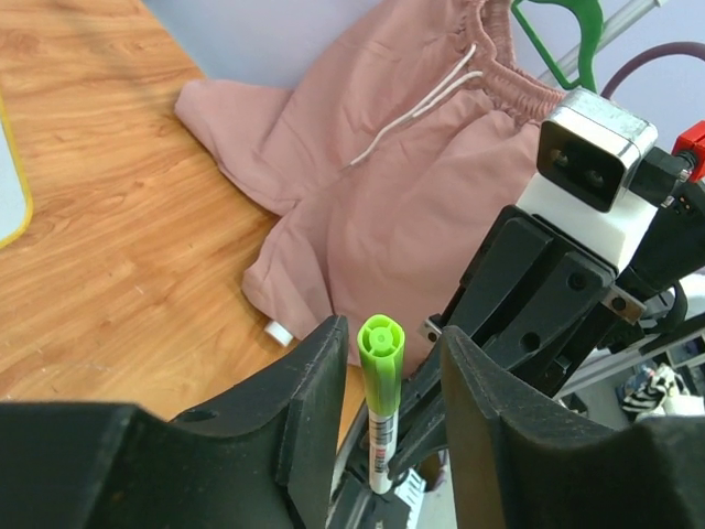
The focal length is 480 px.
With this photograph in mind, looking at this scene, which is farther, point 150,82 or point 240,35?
point 240,35

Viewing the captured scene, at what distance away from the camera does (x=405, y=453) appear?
189mm

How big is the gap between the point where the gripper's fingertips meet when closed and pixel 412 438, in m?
0.067

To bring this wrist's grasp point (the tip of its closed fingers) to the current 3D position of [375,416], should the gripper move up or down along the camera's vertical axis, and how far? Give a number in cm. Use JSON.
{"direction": "down", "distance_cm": 3.0}

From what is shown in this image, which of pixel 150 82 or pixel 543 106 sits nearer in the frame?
pixel 543 106

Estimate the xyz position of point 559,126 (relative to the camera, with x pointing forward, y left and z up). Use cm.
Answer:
(19.2, -8.6, 5.8)

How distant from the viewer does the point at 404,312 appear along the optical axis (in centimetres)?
54.2

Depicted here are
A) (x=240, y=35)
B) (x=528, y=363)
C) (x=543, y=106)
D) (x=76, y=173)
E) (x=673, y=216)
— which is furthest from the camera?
(x=240, y=35)

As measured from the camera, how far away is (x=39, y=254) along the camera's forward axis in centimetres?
43.2

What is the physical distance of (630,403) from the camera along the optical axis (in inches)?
160.19

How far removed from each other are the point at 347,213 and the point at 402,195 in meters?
0.086

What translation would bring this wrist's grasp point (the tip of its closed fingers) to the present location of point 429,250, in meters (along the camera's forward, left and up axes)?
(0.358, -0.070, 0.035)

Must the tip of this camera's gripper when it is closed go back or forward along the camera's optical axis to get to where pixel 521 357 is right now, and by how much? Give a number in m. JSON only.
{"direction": "forward", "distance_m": 0.050}

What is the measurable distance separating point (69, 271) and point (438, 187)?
357 millimetres

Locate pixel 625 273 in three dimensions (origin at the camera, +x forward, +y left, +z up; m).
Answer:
(0.254, -0.153, -0.005)

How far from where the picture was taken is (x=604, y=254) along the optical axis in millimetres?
206

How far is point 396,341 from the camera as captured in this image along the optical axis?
0.127 metres

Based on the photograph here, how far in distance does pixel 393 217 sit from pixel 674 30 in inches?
17.63

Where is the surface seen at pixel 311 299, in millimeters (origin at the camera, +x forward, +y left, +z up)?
(584, 48, -42)

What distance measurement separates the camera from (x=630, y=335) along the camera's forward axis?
0.985ft

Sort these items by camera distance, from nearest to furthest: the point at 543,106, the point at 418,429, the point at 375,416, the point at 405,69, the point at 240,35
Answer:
the point at 375,416, the point at 418,429, the point at 543,106, the point at 405,69, the point at 240,35

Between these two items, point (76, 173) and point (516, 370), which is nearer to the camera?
point (516, 370)

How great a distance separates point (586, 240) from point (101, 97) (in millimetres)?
577

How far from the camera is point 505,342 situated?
203mm

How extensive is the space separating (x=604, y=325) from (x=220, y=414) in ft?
0.650

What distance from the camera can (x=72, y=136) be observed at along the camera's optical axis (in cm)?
52.4

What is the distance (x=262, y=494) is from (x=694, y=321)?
544 mm
